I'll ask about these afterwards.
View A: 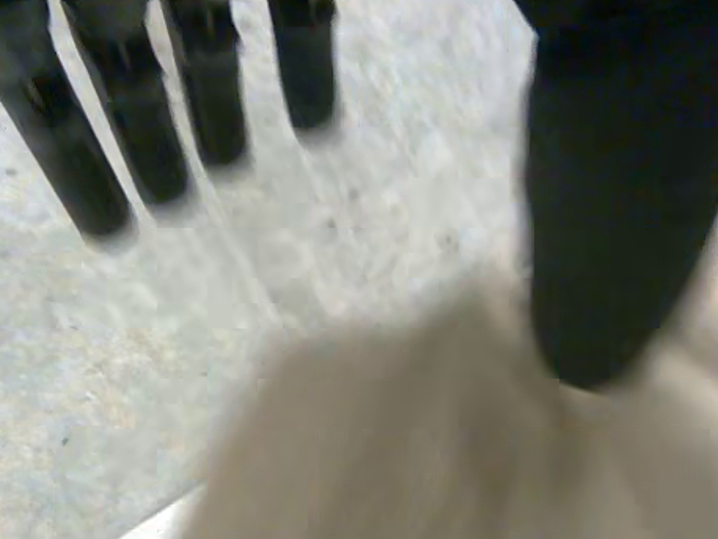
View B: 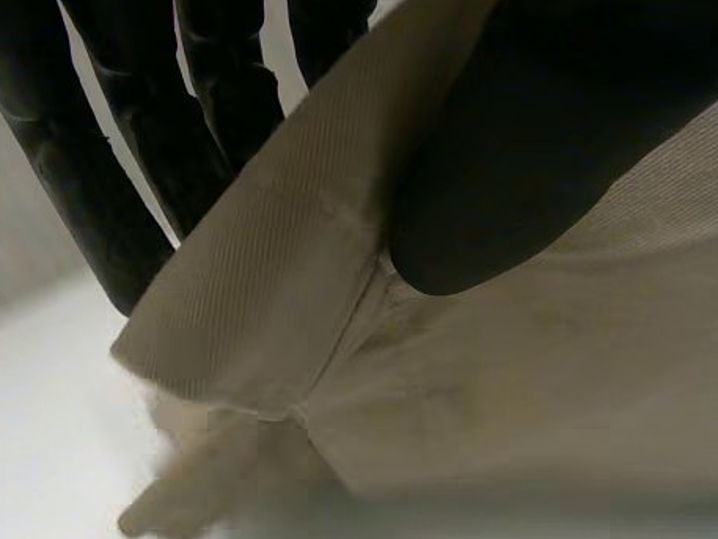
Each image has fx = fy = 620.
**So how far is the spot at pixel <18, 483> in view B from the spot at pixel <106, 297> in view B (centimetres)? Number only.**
23.9

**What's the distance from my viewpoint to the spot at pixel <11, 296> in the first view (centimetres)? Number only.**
48.9

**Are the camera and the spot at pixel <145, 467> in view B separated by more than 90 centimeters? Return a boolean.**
false

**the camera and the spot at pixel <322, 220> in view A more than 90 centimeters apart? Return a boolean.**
false

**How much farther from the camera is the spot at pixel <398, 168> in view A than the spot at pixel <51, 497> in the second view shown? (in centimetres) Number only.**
23.6

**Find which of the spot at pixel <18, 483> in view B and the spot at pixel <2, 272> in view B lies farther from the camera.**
spot at pixel <2, 272> in view B

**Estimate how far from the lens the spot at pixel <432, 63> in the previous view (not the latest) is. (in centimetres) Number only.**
67.2

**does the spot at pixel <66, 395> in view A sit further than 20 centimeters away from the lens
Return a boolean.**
true

